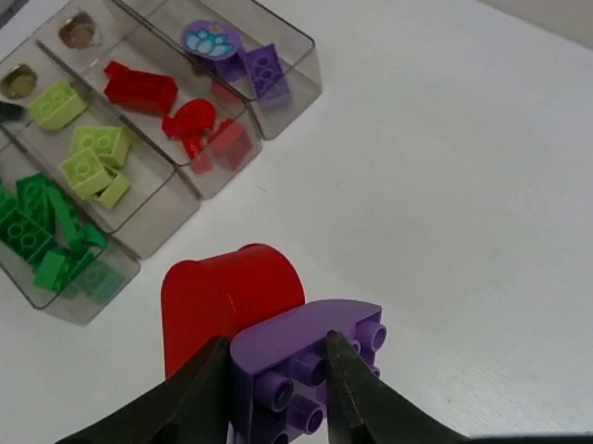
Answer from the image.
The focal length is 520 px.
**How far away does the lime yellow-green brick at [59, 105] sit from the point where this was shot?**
50.5 cm from the camera.

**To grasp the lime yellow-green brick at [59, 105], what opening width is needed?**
4.9 cm, roughly.

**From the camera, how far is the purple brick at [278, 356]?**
That's 13.6 cm.

